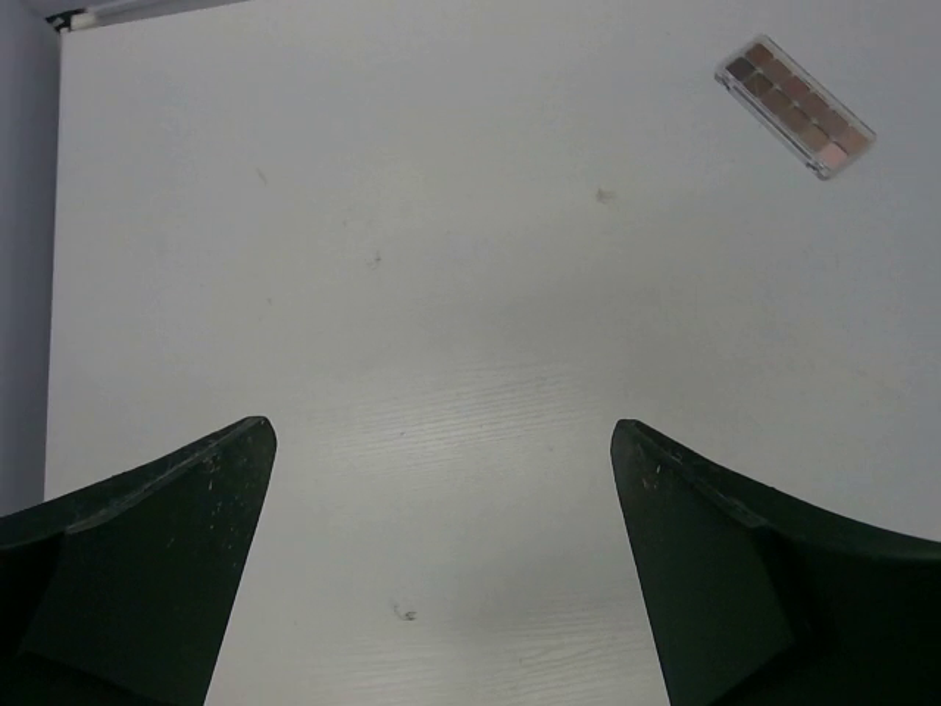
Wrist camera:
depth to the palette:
47.8 cm.
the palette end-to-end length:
13.3 cm.
